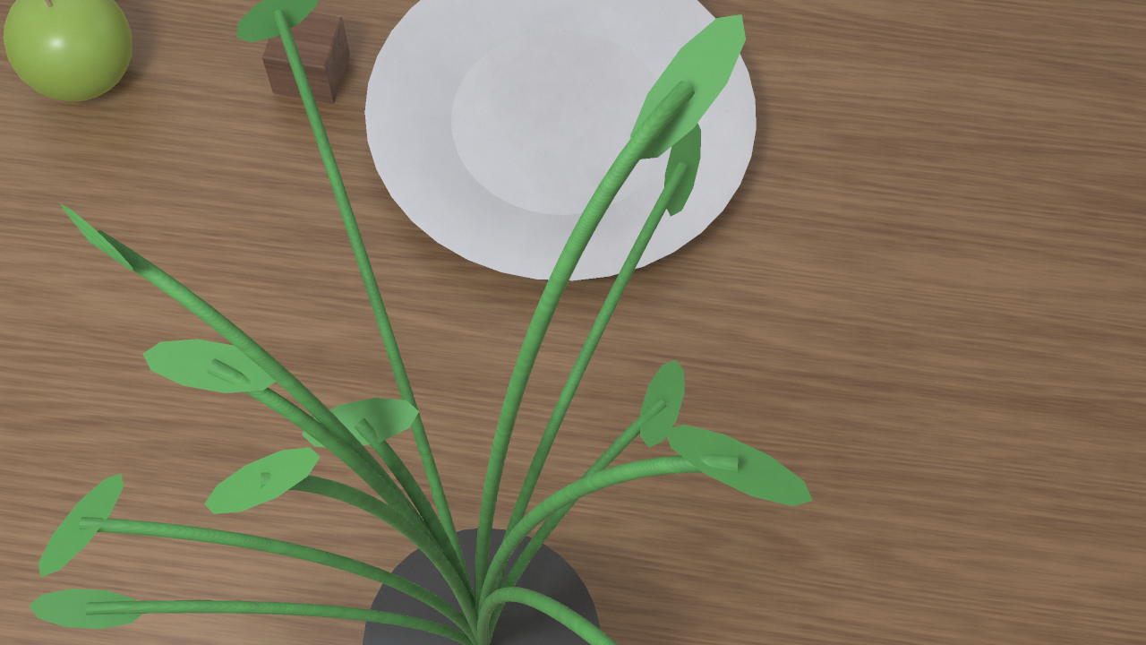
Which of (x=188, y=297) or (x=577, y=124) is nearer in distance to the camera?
(x=188, y=297)

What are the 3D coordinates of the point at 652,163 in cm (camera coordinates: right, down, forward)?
(4.1, -8.3, 67.4)

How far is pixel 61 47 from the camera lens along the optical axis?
2.093 feet

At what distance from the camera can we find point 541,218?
657mm

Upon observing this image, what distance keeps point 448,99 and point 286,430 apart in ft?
0.650

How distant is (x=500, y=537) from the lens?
0.509 meters

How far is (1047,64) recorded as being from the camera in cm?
71.4

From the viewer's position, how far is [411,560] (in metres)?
0.504

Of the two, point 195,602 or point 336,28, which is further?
point 336,28

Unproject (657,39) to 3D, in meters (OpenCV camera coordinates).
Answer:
(0.046, -0.154, 0.701)

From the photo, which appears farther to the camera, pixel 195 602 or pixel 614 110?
pixel 614 110

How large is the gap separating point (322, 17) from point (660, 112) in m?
0.458

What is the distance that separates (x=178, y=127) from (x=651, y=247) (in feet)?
0.848

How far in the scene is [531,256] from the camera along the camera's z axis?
63.8 cm

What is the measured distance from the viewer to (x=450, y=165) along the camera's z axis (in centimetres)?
66.7

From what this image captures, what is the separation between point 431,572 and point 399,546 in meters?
0.091

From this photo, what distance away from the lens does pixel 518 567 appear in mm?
438
